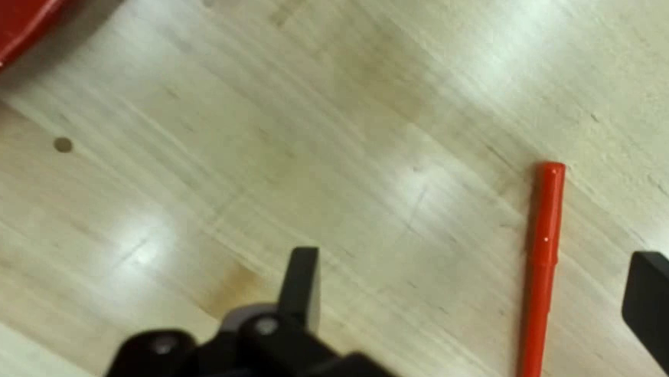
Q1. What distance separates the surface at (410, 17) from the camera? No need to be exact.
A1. 19 centimetres.

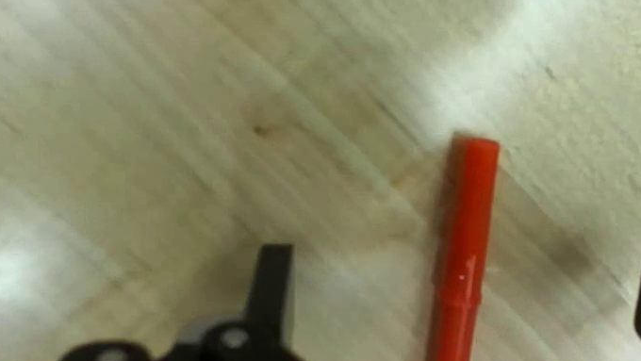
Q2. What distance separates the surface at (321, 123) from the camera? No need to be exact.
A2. 16 centimetres.

